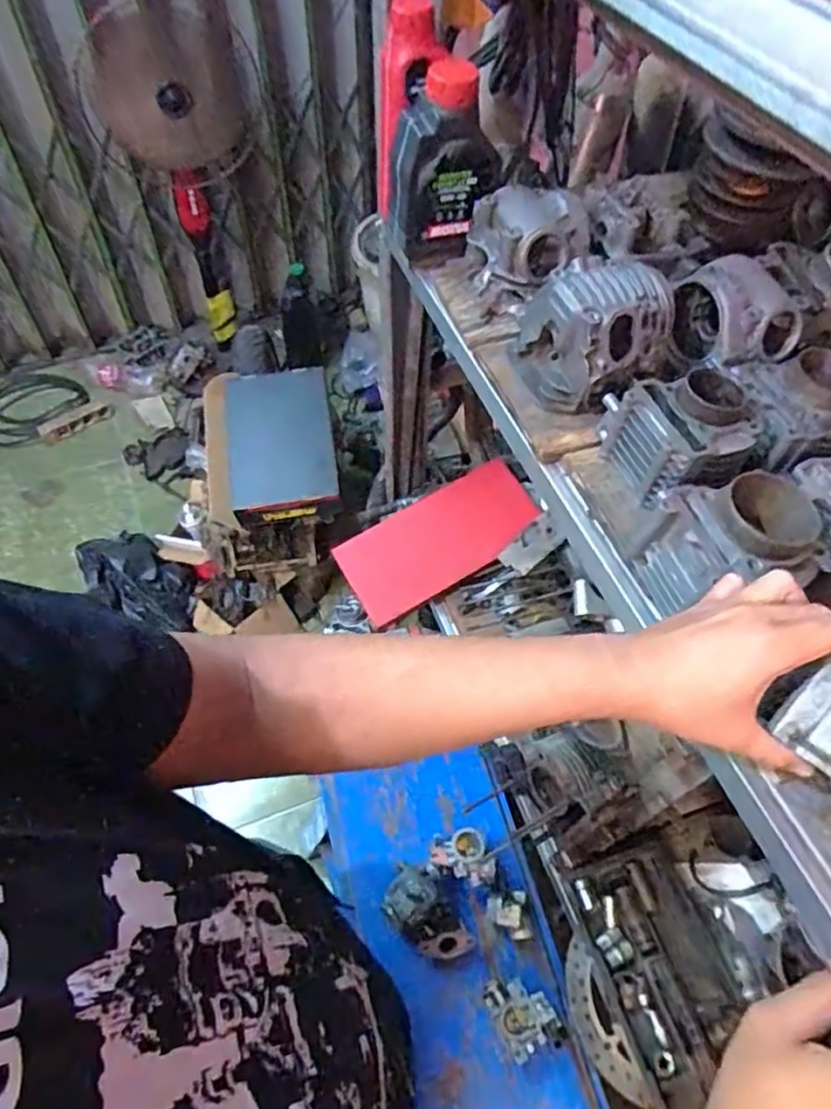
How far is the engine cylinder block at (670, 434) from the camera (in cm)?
61.7
